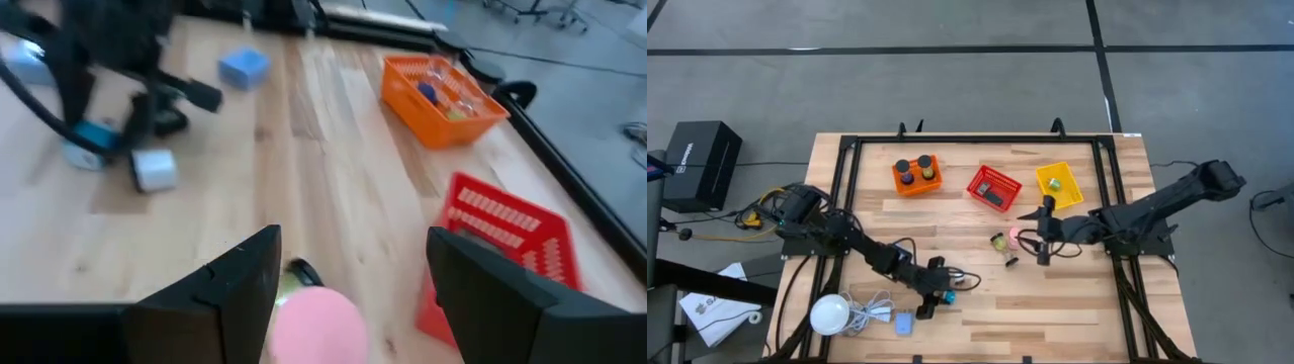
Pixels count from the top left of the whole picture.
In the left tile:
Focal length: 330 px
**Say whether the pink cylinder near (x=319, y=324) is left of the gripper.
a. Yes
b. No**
a.

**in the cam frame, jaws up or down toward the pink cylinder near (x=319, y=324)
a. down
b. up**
a.

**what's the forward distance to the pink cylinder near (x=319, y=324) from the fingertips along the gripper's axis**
1.9 centimeters

